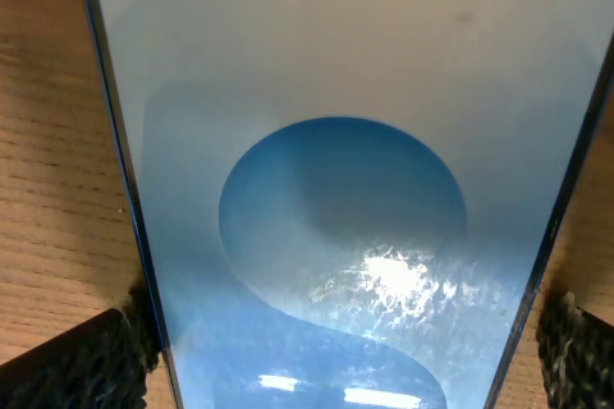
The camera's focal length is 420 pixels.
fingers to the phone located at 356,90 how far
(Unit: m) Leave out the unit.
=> 0.057
